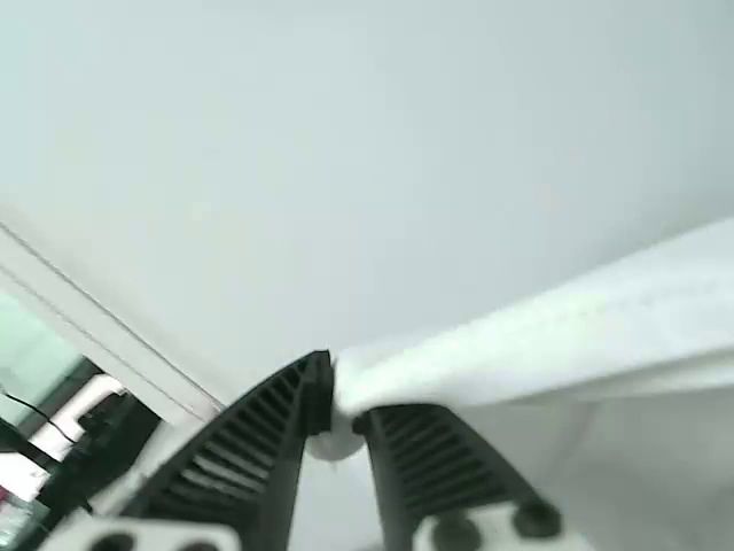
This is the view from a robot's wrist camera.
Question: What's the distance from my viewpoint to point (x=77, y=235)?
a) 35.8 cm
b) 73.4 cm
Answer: a)

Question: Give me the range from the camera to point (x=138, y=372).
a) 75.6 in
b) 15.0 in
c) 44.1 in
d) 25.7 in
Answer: b)

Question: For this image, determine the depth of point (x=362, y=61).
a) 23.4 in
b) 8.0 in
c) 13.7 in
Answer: c)

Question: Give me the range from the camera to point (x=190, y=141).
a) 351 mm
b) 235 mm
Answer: a)

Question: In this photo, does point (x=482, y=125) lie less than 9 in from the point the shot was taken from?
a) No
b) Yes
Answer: a)

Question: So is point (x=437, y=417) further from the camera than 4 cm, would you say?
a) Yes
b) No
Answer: a)

